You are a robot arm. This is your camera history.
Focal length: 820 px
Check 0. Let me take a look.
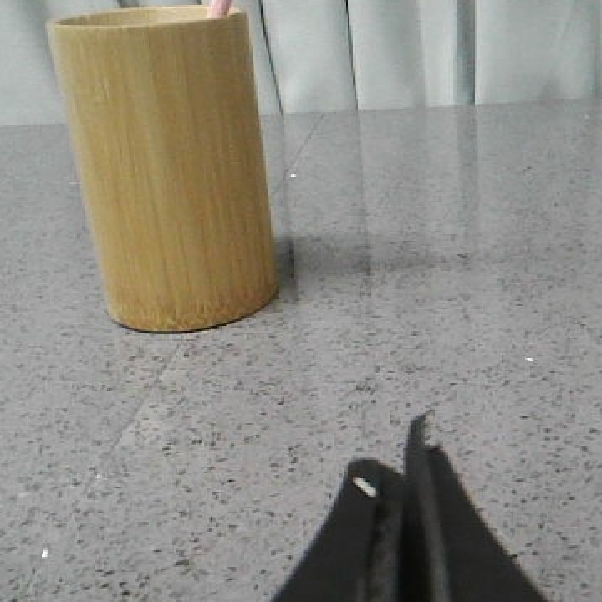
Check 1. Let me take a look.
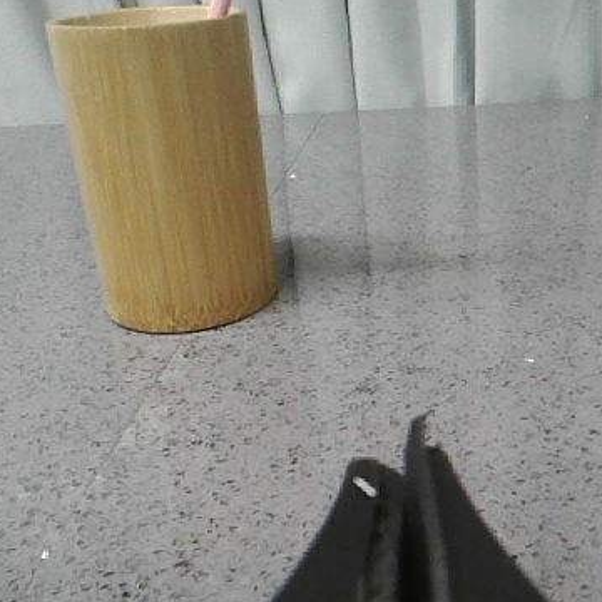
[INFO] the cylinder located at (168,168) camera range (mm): 334
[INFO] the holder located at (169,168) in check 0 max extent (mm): 151
